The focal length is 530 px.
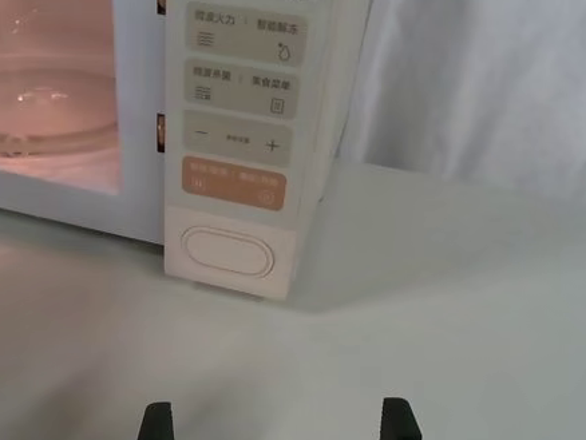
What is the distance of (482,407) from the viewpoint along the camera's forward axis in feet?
0.987

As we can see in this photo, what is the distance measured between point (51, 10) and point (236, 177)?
1.436ft

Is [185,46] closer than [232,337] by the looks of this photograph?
Yes

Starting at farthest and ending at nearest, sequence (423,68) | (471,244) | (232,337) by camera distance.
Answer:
(423,68) → (471,244) → (232,337)

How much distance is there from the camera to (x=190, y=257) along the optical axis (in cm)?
32.6

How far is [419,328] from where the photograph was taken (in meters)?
0.350

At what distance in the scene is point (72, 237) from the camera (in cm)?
37.5

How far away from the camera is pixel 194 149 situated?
28.7cm

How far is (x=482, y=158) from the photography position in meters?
0.625

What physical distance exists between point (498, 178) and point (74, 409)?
533 mm

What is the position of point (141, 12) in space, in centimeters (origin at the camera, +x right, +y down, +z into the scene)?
(-7.5, -10.2, 25.6)

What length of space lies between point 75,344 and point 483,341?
0.255 metres

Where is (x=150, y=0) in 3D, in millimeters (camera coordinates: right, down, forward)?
(-69, -106, 253)

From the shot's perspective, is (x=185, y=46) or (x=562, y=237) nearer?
(x=185, y=46)

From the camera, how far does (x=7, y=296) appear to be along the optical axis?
0.315 m

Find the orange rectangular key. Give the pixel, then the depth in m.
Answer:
[233,182], 0.293 m

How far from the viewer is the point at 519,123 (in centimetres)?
60.0

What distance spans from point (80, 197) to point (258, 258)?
5.25 inches
